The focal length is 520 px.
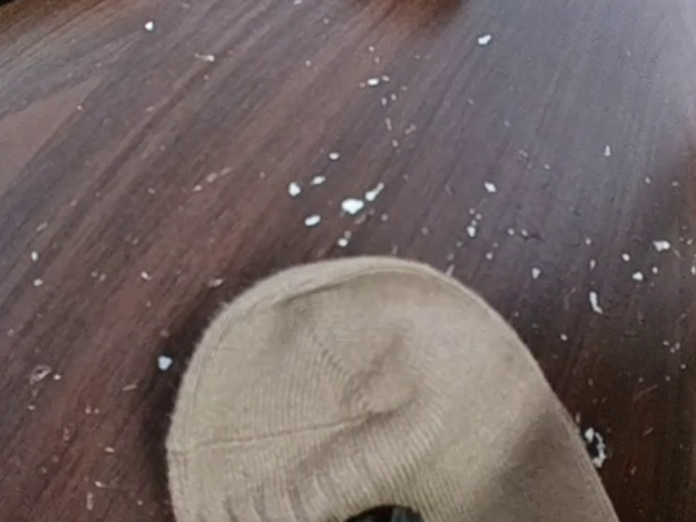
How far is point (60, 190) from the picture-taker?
116 millimetres

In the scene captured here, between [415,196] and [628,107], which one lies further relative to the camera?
[628,107]

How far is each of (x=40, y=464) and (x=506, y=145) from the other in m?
0.156

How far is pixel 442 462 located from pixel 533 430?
2.4 cm

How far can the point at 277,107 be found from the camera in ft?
0.472

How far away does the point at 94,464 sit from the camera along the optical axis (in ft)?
0.297

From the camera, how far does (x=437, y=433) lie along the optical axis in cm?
9.2

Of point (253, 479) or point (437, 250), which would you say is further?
point (437, 250)

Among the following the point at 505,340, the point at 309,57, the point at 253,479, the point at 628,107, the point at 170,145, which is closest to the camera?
the point at 253,479

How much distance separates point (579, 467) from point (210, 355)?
81 millimetres

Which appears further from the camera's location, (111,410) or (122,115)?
(122,115)

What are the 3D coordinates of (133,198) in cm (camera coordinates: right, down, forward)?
(-5.3, -1.5, 12.0)

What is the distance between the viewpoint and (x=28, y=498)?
0.274 feet

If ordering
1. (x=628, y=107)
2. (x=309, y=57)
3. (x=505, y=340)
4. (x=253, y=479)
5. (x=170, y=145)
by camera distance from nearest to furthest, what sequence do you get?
(x=253, y=479) → (x=505, y=340) → (x=170, y=145) → (x=309, y=57) → (x=628, y=107)

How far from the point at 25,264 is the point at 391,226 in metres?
0.091

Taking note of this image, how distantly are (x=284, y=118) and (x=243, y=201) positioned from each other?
0.031 meters

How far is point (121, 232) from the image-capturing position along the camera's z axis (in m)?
0.115

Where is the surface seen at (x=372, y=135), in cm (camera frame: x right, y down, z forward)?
(0.7, -3.6, 14.7)

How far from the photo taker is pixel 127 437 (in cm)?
9.5

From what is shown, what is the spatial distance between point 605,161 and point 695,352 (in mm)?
76

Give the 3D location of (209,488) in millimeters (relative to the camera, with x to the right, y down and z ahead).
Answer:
(-26, 41, 87)

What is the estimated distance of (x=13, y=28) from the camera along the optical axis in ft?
0.447

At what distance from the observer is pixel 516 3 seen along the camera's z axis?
8.26 inches
